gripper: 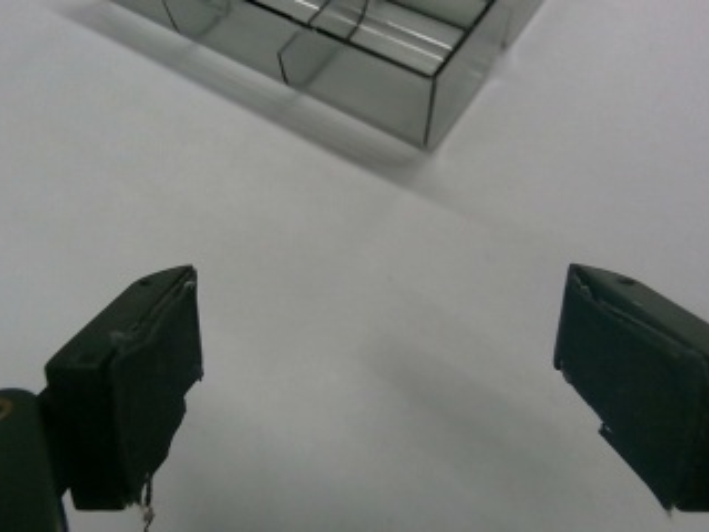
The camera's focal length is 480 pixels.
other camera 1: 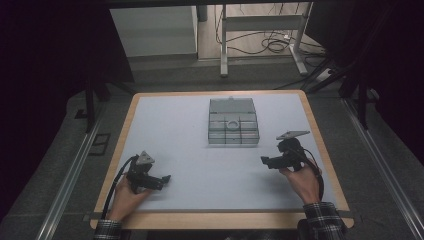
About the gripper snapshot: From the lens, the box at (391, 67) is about 14.3 centimeters away.
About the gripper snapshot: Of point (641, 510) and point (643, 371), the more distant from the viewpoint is point (641, 510).
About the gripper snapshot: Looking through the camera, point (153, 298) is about 8.0 centimeters away.
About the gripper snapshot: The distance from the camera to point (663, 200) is 17.0 centimeters.
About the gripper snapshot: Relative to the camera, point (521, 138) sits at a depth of 18.3 centimeters.
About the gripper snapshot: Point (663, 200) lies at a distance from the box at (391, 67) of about 10.6 centimeters.
